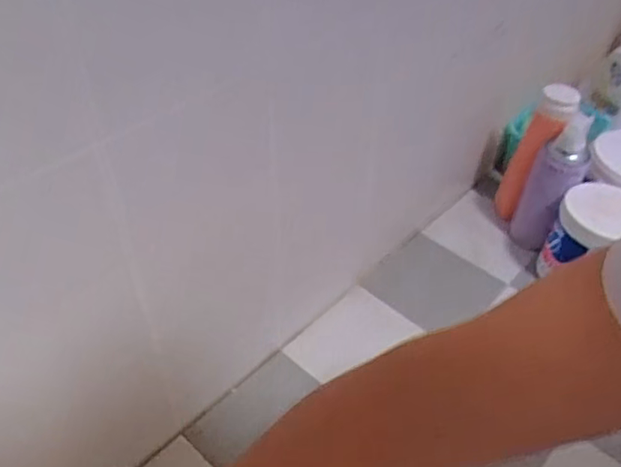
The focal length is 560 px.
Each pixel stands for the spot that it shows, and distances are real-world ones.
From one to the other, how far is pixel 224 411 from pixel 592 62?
0.97 metres

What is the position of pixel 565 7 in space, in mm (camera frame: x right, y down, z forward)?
(360, -318, 796)

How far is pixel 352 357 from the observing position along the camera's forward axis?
68.4 cm

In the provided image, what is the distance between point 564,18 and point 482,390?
0.70 meters

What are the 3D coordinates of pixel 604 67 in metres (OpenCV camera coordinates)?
(0.519, -0.292, 0.994)

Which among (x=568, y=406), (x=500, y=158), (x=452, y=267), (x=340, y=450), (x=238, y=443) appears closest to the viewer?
(x=568, y=406)

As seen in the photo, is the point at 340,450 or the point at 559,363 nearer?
the point at 559,363

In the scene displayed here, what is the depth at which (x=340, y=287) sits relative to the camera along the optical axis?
29.87 inches

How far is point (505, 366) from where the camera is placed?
311mm

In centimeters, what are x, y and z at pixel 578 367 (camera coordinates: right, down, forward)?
(14.4, 7.2, 29.9)

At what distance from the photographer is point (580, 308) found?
304mm

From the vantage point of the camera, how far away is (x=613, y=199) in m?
0.76

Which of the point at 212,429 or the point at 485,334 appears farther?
the point at 212,429

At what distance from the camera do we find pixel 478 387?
313mm

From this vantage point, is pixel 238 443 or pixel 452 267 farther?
pixel 452 267

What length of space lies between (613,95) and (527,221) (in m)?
0.34

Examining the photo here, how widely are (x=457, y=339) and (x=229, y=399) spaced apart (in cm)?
37.0

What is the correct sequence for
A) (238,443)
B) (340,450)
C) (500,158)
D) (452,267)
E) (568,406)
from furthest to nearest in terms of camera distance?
(500,158) > (452,267) > (238,443) > (340,450) > (568,406)

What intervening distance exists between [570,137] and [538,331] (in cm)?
49.2

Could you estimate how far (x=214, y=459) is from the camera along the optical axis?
0.58 metres

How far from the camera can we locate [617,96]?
0.99m

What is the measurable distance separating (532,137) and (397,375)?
2.128ft

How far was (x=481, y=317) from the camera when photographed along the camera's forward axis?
32.8 centimetres
